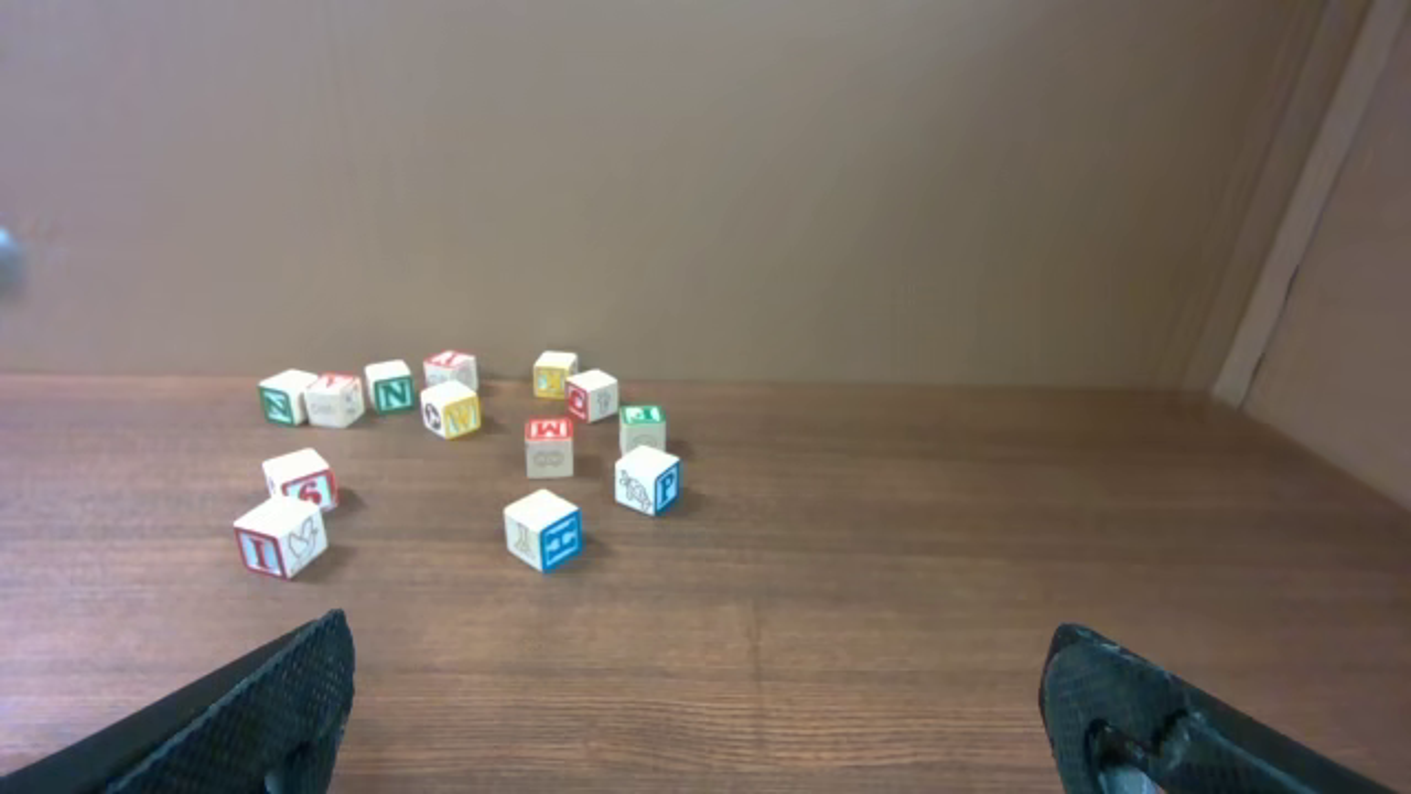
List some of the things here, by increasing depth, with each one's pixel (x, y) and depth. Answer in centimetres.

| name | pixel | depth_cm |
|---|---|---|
| alphabet block | [278, 537] | 37.0 |
| alphabet block | [543, 528] | 38.7 |
| alphabet block | [305, 475] | 42.2 |
| alphabet block | [647, 477] | 44.3 |
| alphabet block | [547, 442] | 47.7 |
| alphabet block | [640, 424] | 50.1 |
| alphabet block | [450, 409] | 52.3 |
| alphabet block | [283, 393] | 52.4 |
| alphabet block | [336, 400] | 52.5 |
| alphabet block | [591, 395] | 55.1 |
| alphabet block | [391, 384] | 55.3 |
| alphabet block | [444, 367] | 57.4 |
| alphabet block | [552, 371] | 58.6 |

